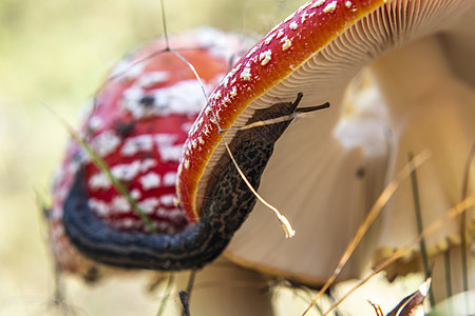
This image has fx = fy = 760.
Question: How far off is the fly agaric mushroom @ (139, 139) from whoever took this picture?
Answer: 23.0 centimetres

